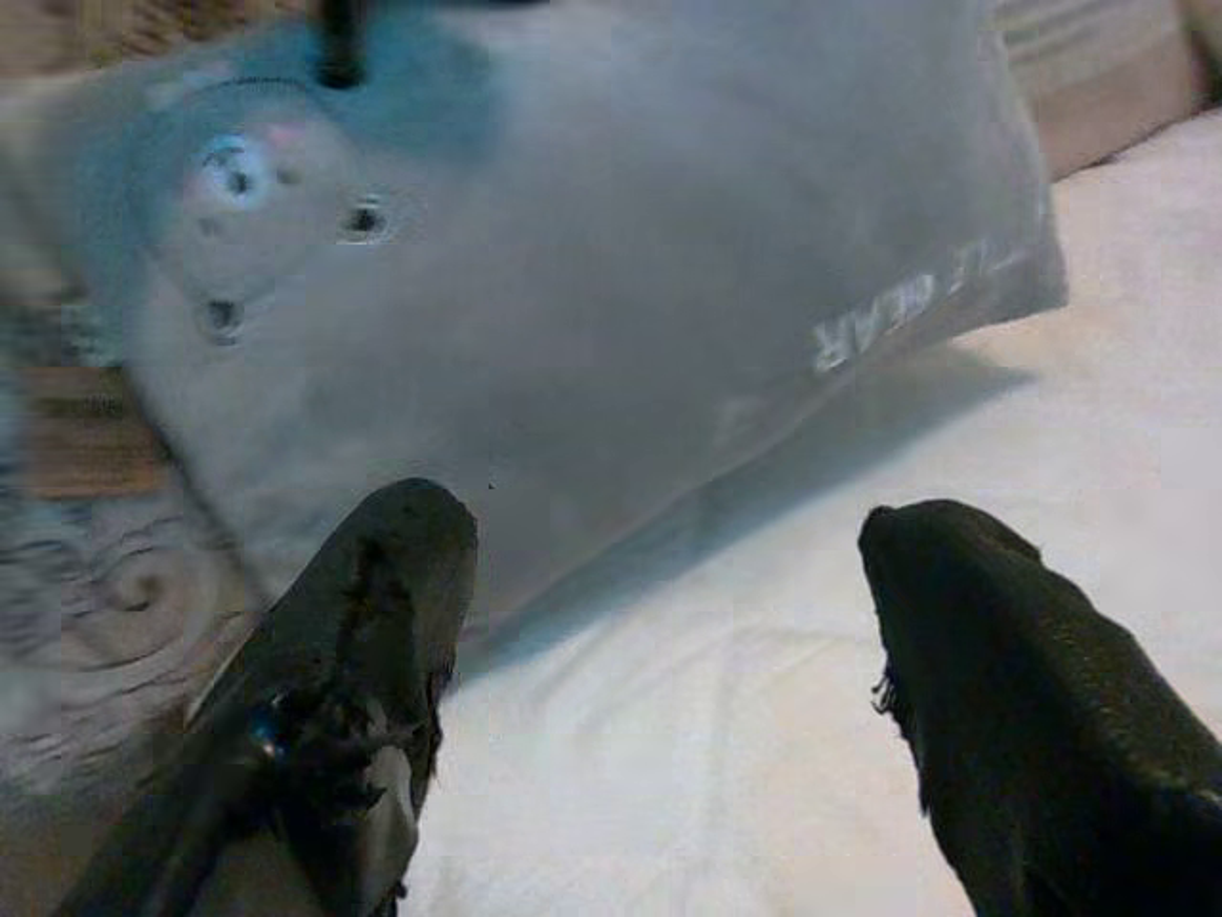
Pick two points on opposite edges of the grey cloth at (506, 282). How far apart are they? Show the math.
Actual size ≈ 38.8 cm
Edge pixels: (144, 398), (1026, 117)
Size in the image = √((1026 - 144)² + (398 - 117)²) = 926 px
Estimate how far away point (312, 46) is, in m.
0.264
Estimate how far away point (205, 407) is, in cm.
27.2
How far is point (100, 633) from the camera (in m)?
0.298
